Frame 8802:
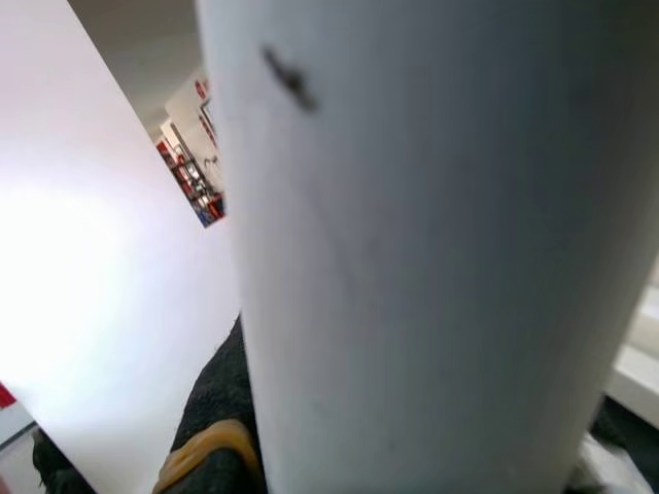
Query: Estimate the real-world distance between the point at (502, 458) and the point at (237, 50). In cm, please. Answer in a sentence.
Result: Measured in 3D, the distance from the point at (502, 458) to the point at (237, 50) is 6.6 centimeters.
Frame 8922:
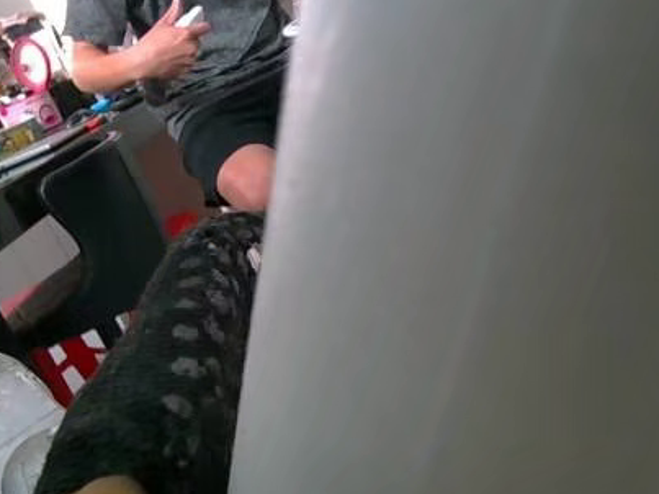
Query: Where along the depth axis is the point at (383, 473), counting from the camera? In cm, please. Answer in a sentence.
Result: In this image, the depth of the point at (383, 473) is roughly 5.8 centimeters.
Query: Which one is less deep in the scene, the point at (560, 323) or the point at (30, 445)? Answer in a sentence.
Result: Between the point at (560, 323) and the point at (30, 445), the lens is nearest to the point at (560, 323).
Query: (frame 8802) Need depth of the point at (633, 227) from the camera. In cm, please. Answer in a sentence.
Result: In camera coordinates, the point at (633, 227) has a depth of 5.0 centimeters.
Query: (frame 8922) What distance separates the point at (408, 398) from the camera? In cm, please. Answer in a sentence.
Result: The camera sees the point at (408, 398) at a depth of 5.5 centimeters.
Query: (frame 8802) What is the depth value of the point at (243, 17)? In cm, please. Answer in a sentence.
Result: The distance from the camera to the point at (243, 17) is 4.6 centimeters.
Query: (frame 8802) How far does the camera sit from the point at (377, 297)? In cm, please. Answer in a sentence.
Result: The z-distance from the camera to the point at (377, 297) is 5.1 centimeters.
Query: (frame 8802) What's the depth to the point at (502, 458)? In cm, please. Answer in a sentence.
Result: The z-distance from the camera to the point at (502, 458) is 6.1 centimeters.
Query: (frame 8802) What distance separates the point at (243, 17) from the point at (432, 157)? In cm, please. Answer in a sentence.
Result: The vector from the point at (243, 17) to the point at (432, 157) has a length of 2.6 centimeters.
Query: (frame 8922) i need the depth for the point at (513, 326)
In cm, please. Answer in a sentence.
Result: Along the camera's viewing axis, the point at (513, 326) is 5.1 centimeters out.
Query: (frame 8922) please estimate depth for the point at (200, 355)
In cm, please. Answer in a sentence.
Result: The depth of the point at (200, 355) is 6.6 centimeters.
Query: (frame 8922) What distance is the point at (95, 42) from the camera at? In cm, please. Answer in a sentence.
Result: Measured from the camera, the point at (95, 42) is 99.8 centimeters away.
